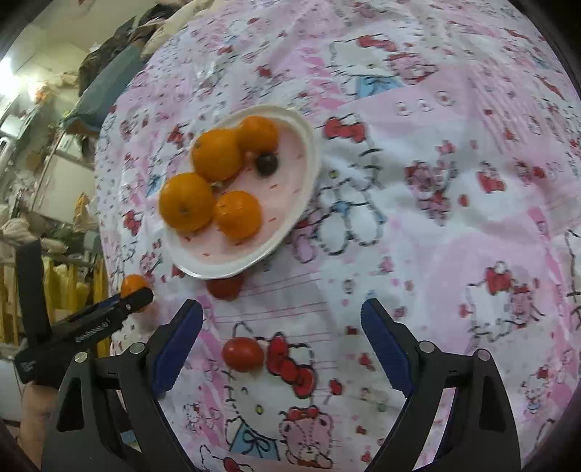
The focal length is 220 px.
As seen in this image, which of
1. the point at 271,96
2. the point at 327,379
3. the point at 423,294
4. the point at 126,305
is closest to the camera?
the point at 423,294

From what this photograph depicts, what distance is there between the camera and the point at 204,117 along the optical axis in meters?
0.274

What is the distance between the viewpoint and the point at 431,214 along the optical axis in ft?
0.467

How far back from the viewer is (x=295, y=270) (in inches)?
6.83

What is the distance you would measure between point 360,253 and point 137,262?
0.287 meters

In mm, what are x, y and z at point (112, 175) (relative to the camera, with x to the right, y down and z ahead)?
(-372, -147, 374)

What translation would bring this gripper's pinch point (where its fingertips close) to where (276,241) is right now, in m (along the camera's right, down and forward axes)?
(-0.005, -0.037, 0.035)

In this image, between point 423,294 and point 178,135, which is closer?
point 423,294

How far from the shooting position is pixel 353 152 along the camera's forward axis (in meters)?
0.169

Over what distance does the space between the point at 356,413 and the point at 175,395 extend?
0.672 feet

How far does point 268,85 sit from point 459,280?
30.1 cm

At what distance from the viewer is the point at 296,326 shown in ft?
0.548

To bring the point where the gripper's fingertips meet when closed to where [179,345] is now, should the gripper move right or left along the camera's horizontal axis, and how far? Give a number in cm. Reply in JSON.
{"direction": "left", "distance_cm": 4.4}

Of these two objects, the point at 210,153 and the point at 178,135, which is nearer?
the point at 210,153

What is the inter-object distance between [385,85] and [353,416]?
0.952 feet

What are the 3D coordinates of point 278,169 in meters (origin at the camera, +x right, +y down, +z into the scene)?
(-0.003, -0.072, 0.214)

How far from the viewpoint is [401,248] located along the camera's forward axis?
0.459ft

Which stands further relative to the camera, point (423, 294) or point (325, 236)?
point (325, 236)

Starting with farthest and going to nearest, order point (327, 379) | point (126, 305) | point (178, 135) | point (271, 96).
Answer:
point (178, 135)
point (271, 96)
point (126, 305)
point (327, 379)

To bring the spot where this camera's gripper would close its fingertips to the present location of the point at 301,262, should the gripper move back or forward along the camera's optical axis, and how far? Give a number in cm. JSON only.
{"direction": "forward", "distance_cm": 4.3}

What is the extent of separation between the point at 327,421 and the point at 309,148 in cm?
22.3

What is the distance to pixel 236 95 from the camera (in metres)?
0.251

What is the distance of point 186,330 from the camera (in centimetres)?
8.8

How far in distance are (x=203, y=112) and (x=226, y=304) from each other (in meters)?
0.268

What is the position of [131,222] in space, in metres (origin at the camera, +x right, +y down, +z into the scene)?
(-0.234, -0.030, 0.294)

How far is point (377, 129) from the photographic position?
0.161m

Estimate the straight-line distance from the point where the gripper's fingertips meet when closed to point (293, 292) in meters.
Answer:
0.044
